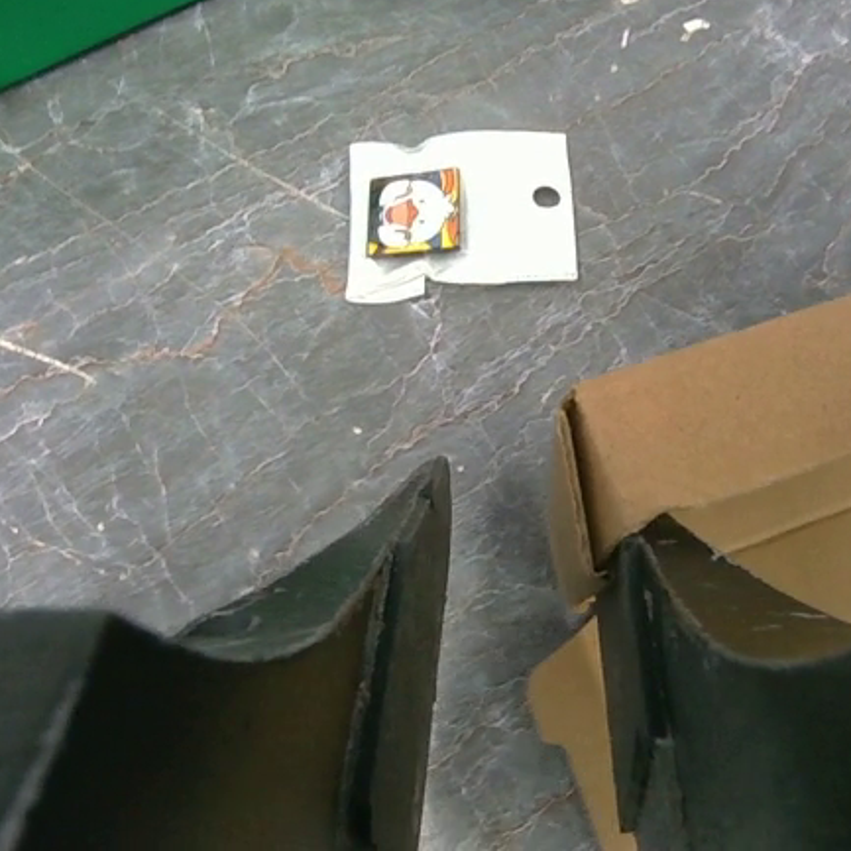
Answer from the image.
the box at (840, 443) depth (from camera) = 11 cm
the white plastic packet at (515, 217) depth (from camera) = 21 cm
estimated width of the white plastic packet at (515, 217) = 6 cm
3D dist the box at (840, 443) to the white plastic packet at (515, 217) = 13 cm
